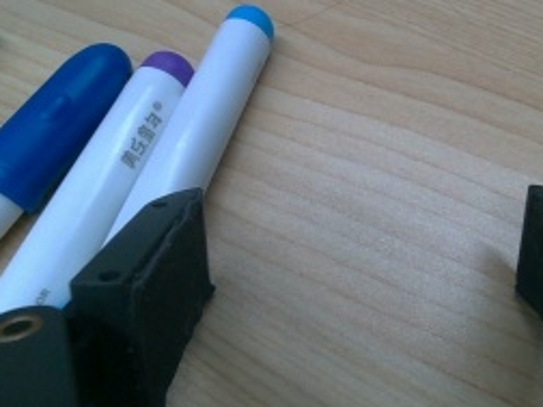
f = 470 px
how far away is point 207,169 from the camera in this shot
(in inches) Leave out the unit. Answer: 5
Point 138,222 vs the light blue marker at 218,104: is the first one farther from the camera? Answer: no
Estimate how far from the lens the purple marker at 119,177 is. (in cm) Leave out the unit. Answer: 11
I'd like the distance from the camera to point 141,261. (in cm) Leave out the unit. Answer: 7
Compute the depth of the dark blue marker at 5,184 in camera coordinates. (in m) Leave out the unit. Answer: 0.11
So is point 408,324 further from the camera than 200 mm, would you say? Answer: no
